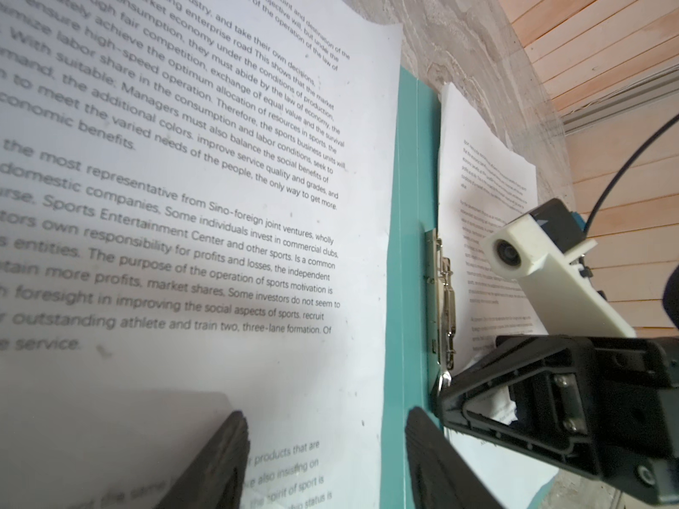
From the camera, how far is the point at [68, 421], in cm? Its depth is about 6.7 cm.
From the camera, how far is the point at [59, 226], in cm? Its depth is about 7.1 cm.
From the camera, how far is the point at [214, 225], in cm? Its depth is about 9.9 cm.
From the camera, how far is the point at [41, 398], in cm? Its depth is about 6.4 cm.
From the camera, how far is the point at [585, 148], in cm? Its depth is about 70.6 cm.
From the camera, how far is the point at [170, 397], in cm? Its depth is about 8.2 cm.
